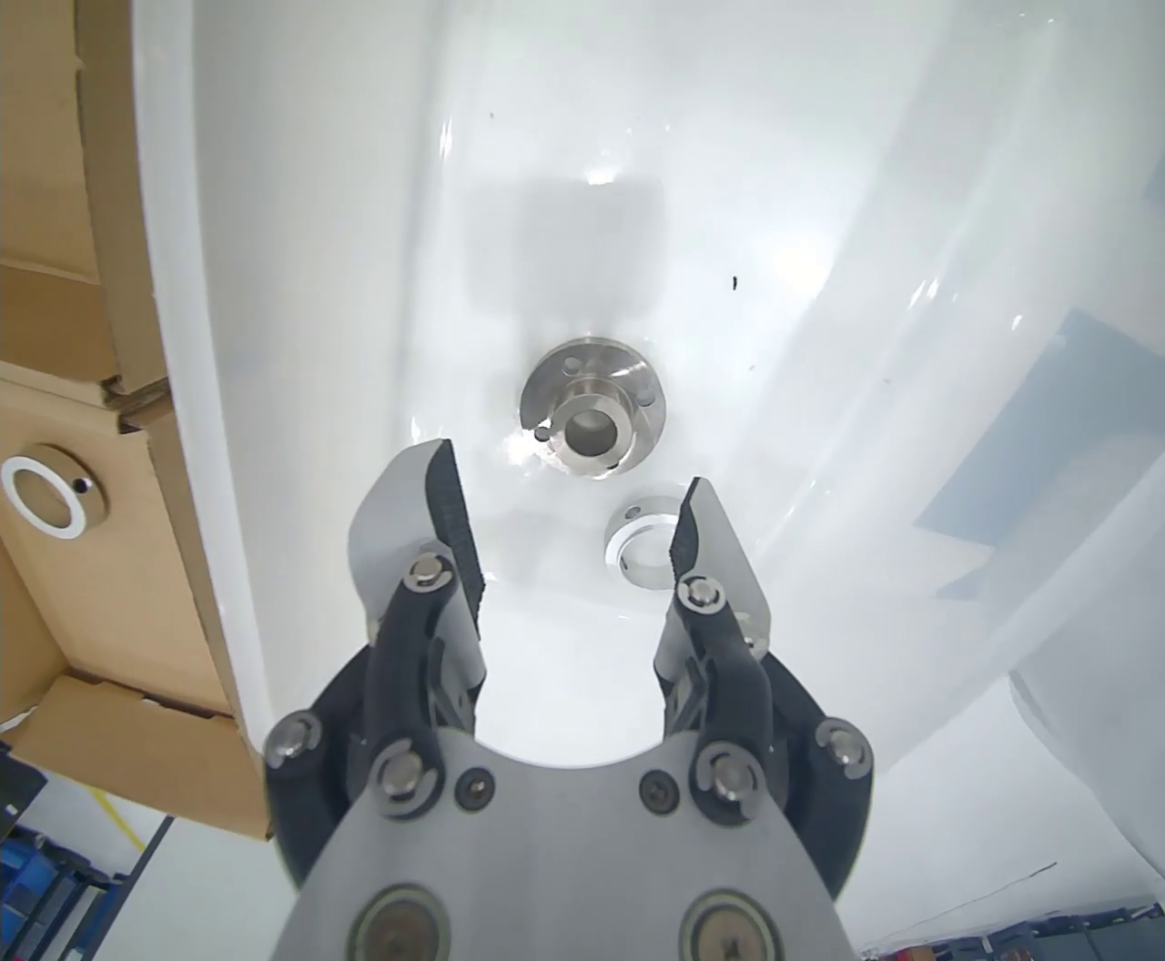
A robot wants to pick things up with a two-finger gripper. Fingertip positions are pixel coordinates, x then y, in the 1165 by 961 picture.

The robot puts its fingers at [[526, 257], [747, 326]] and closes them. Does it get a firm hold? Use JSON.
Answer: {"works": false, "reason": "misses"}

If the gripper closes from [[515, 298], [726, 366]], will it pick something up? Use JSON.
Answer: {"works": false, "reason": "slips"}

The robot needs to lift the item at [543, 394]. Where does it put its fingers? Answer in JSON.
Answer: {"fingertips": [[492, 413], [692, 409]]}

